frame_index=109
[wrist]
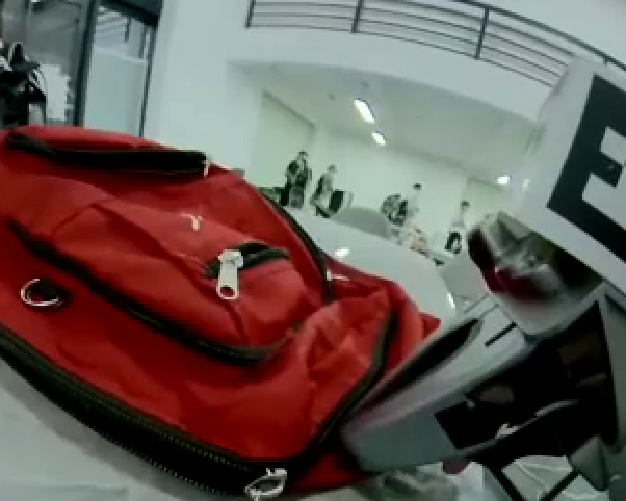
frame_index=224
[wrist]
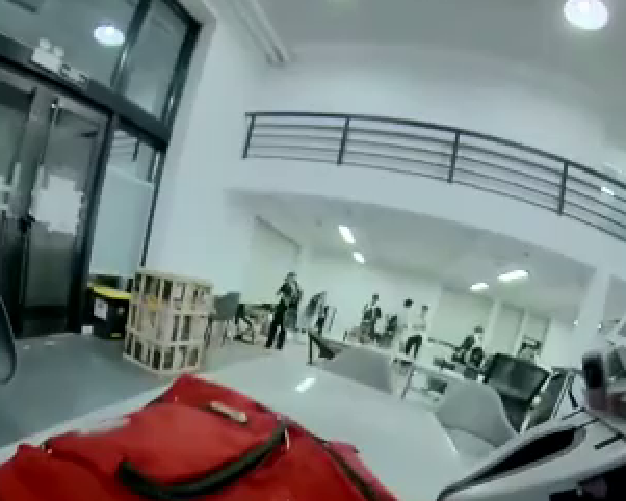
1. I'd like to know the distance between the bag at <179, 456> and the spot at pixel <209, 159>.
Just about 462 centimetres.
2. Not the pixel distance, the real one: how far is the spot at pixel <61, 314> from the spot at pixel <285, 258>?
Approximately 396 centimetres.
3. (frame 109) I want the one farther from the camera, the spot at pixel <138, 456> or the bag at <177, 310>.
The bag at <177, 310>, it's more distant.
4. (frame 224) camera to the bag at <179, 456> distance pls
About 17 centimetres from the camera.
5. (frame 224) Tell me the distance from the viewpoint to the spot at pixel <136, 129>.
The depth is 351 centimetres.
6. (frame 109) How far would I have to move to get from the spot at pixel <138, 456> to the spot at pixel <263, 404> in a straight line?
It comes to 7 centimetres.
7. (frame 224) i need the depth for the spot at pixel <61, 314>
Somewhere near 264 centimetres.
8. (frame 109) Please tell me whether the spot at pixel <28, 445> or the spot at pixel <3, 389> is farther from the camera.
The spot at pixel <3, 389> lies farther out.
